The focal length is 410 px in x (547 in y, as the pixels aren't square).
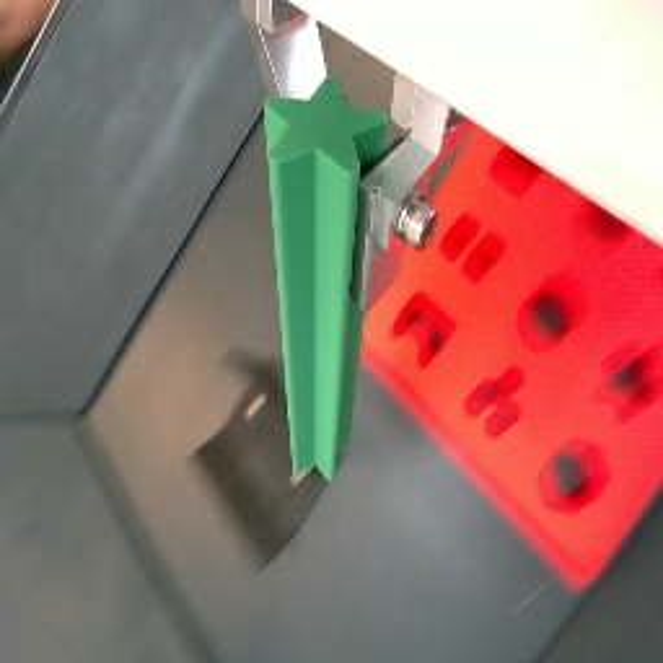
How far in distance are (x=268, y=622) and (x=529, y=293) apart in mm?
348

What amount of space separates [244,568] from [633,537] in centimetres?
35.7

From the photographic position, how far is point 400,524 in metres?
0.383

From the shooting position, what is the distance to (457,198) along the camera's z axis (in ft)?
1.159

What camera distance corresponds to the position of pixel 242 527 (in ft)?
1.321

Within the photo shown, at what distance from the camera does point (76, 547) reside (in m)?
0.458

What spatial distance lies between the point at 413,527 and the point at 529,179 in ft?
0.845

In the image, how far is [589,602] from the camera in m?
0.320

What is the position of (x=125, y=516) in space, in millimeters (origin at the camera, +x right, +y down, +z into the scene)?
(-242, 169, 488)

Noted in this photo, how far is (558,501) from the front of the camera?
30.7 cm

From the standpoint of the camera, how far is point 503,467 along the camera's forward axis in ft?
1.032

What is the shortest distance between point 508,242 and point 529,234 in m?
0.016

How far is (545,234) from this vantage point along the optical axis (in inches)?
12.79

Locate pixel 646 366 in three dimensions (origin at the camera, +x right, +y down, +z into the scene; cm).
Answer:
(24.0, 2.0, 29.8)

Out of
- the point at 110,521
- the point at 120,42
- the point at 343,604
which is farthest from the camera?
the point at 110,521

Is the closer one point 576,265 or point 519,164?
point 576,265

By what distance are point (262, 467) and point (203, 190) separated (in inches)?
10.35

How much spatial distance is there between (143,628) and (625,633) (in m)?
0.444

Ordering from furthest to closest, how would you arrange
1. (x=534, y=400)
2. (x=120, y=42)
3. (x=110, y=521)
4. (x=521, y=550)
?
(x=110, y=521), (x=120, y=42), (x=521, y=550), (x=534, y=400)

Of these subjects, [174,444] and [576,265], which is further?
[174,444]

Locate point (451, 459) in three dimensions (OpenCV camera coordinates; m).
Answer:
(0.119, 0.089, 0.374)

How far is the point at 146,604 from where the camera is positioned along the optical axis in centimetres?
44.4
